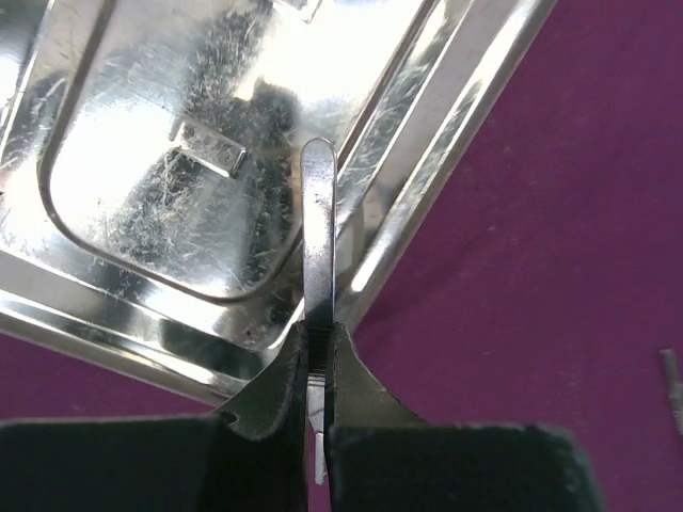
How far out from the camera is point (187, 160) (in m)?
0.149

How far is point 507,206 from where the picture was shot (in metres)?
0.176

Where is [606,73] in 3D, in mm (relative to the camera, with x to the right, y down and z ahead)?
(104, -75, 165)

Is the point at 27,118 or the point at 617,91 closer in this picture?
the point at 27,118

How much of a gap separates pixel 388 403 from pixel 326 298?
0.177 feet

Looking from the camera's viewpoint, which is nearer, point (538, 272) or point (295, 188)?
point (295, 188)

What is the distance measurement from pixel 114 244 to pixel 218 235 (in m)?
0.038

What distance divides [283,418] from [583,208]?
168 mm

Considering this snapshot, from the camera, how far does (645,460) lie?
0.792 feet

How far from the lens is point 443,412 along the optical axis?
0.205 meters

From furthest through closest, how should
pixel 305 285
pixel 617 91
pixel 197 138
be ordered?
pixel 617 91, pixel 197 138, pixel 305 285

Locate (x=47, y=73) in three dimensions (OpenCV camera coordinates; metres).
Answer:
(-0.098, -0.061, 0.134)

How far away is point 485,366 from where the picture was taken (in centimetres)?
20.0

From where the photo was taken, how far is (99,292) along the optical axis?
159mm

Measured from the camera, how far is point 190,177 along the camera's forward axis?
152 millimetres

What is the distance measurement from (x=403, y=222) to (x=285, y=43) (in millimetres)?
79

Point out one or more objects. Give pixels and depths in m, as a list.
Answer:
- slim flat silver instrument (317, 245): 0.121 m

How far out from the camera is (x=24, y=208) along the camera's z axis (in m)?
0.145
